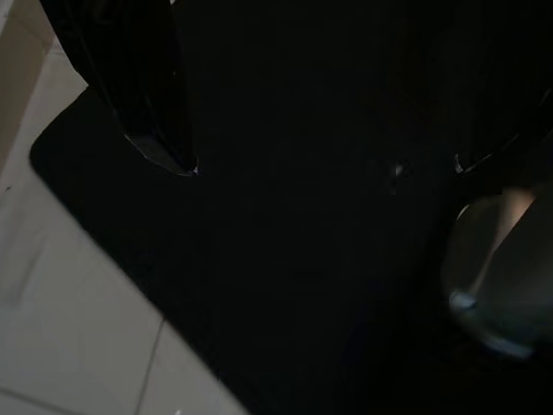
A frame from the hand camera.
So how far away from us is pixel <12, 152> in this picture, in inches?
I'd say 29.6 inches.
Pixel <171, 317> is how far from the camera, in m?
0.640 metres.
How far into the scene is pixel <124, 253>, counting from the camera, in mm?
Looks like 677 millimetres.
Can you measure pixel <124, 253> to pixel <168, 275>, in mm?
About 81 millimetres, straight-line.
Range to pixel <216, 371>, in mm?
Estimated at 612 millimetres.
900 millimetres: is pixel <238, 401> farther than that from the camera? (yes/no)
no
